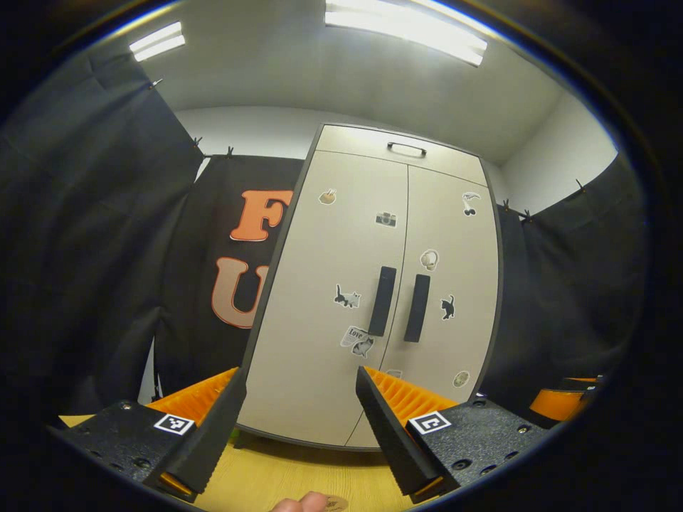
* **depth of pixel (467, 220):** 0.511 metres
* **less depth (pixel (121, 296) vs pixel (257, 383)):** pixel (257, 383)
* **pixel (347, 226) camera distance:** 0.487 metres
